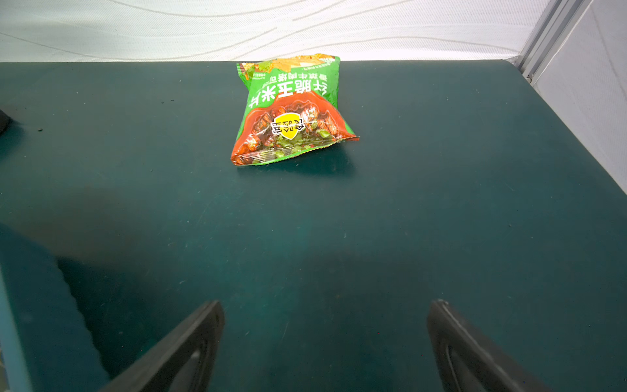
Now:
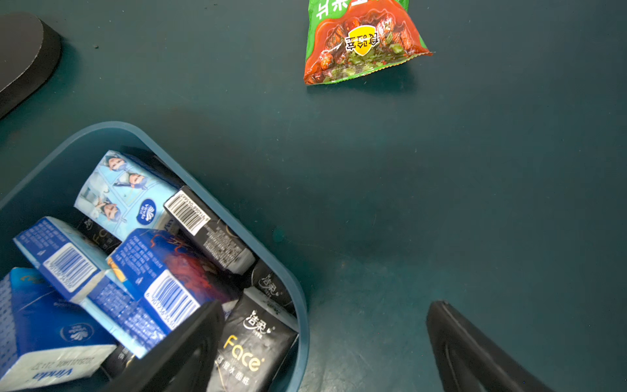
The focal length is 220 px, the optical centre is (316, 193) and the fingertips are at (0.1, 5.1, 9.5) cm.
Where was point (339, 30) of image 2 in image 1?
[266, 116]
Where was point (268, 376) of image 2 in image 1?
out of view
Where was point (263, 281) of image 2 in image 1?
out of view
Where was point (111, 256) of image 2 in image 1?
out of view
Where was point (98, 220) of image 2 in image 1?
out of view
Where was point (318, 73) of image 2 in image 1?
[246, 155]
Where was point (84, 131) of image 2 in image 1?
out of view
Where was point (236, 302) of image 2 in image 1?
out of view
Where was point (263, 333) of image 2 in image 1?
out of view
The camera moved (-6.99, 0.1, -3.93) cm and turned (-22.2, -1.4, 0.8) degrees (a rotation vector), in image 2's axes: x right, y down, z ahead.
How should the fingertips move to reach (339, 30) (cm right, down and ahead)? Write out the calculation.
Match in image 1: (266, 116)
Lens distortion: small
Corrected for the turn = (266, 116) rotated by (22.2, 1.4, -0.8) degrees = (258, 0)
Parallax in x = 258 - 339 = -81 px
Pixels from centre = 258 - 316 = -58 px
Depth = (focal length * move right - pixels from centre * move ahead) / parallax = (220 * (-6.99) - (-58) * (-3.93)) / (-81) = (-1537.8 - 227.94) / (-81) = -1765.74 / (-81) = 21.8 cm
Right of the camera ≈ 2.3 cm
Down from the camera ≈ -15.0 cm
From the fingertips = (right, down, depth) - fingertips = (2.3, -15.0, 21.8) - (0.1, 5.1, 9.5) = (2.2, -20.1, 12.3) cm
Is that point where the fingertips would close? no
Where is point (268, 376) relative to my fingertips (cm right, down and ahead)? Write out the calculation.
Match in image 1: out of view, so can't triangulate
Depth ≈ 14.0 cm
Right of the camera ≈ -3.0 cm
Down from the camera ≈ 10.9 cm
From the fingertips = (right, down, depth) - fingertips = (-3.0, 10.9, 14.0) - (0.1, 5.1, 9.5) = (-3.1, 5.8, 4.5) cm
Is that point where the fingertips would close? no
